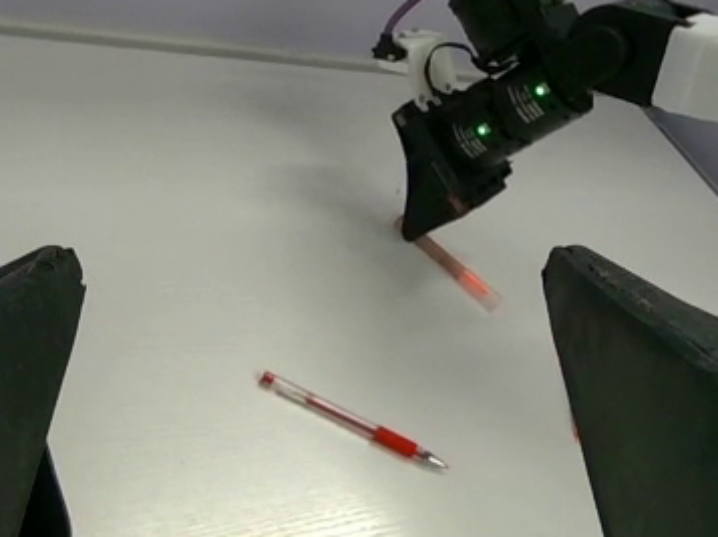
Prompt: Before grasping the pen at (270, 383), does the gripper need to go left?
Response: yes

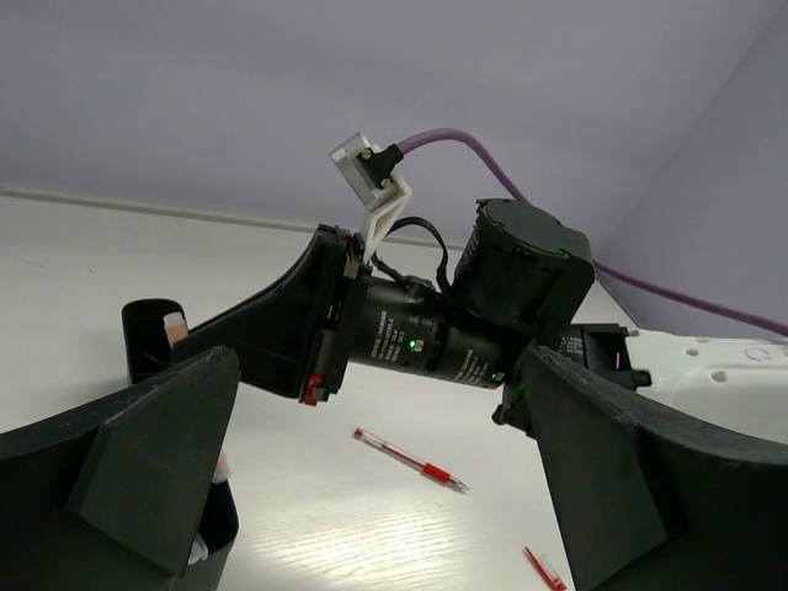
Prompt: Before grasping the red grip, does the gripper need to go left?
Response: no

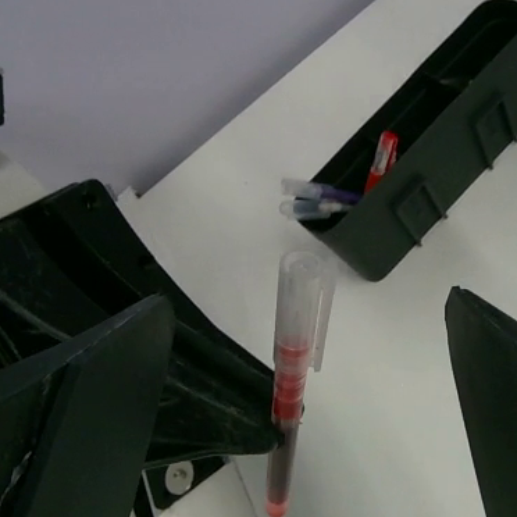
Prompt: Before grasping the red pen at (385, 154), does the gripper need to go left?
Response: no

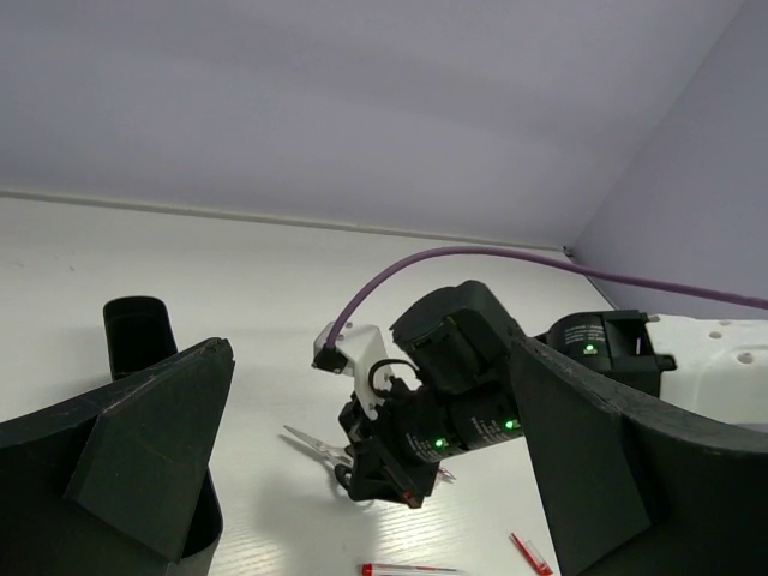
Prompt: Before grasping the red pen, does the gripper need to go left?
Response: no

